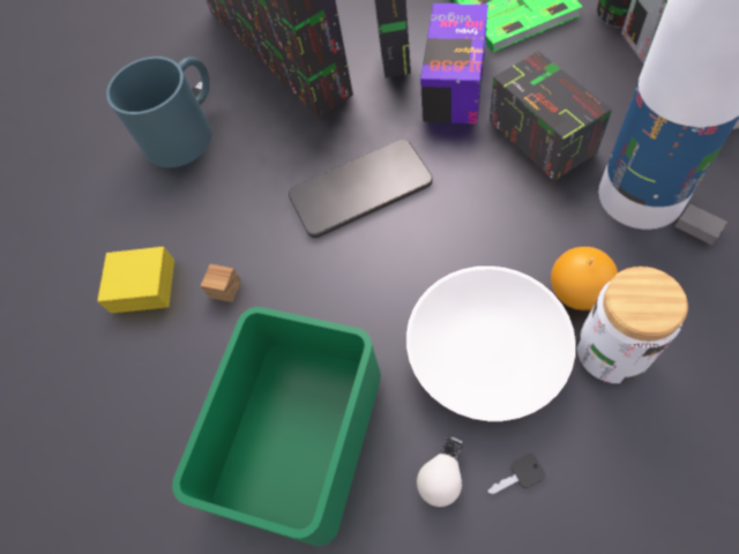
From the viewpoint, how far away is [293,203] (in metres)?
0.680

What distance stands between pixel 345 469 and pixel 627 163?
1.264ft

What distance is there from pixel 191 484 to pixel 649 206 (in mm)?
500

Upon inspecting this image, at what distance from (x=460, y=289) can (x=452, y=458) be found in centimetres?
16.7

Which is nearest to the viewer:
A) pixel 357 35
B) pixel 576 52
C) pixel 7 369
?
pixel 7 369

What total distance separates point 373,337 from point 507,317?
135 millimetres

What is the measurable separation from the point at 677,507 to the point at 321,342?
337 mm

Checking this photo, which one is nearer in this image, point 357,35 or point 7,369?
point 7,369

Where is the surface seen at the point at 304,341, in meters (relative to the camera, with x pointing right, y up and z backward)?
(-0.063, -0.062, -0.572)

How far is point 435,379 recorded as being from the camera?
553mm

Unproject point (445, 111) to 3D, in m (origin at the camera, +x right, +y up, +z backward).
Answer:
(0.090, 0.198, -0.704)

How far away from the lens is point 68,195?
0.736 meters

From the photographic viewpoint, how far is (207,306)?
0.638 meters

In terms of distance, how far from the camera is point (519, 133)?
0.670 m

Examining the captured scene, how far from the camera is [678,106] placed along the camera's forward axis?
47.6cm

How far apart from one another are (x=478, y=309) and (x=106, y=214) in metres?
0.458

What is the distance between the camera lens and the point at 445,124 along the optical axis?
2.362 feet

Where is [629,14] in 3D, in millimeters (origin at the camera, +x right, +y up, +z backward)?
(320, 323, -726)

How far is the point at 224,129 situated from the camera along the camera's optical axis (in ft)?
2.488

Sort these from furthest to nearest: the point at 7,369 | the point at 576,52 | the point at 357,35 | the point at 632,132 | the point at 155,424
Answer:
the point at 357,35
the point at 576,52
the point at 7,369
the point at 155,424
the point at 632,132

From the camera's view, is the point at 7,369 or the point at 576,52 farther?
the point at 576,52

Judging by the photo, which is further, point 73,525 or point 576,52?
point 576,52

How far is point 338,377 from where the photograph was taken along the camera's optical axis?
0.579 metres
